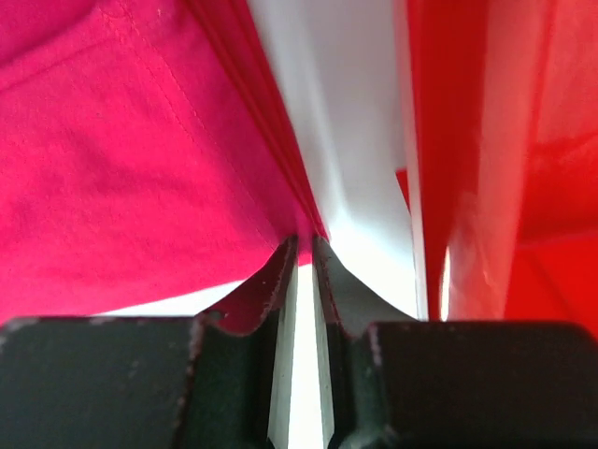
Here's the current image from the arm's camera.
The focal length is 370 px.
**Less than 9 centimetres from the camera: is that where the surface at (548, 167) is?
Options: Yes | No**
No

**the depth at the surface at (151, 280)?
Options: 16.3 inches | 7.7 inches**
7.7 inches

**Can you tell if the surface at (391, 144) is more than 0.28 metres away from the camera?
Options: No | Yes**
No

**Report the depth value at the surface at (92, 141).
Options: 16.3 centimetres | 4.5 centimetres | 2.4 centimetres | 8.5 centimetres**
16.3 centimetres

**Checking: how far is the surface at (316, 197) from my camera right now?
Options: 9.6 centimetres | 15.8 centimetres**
15.8 centimetres

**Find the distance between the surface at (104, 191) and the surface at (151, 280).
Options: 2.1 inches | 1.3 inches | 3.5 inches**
2.1 inches

